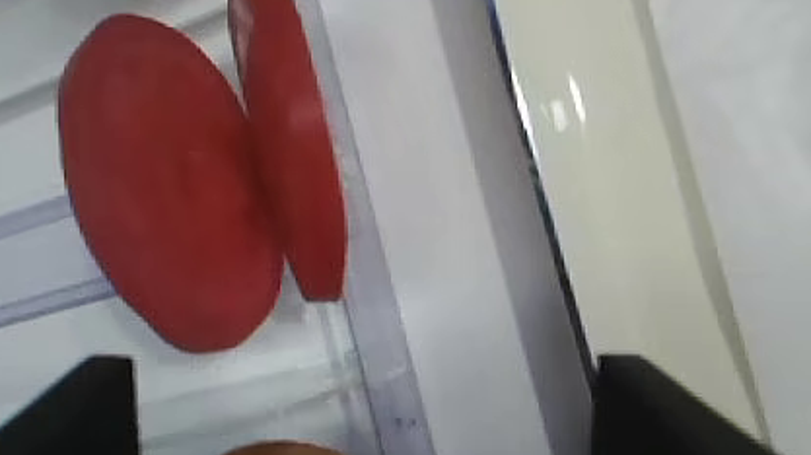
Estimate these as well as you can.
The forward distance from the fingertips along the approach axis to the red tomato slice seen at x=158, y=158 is 4 inches.
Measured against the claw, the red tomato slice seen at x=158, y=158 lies left.
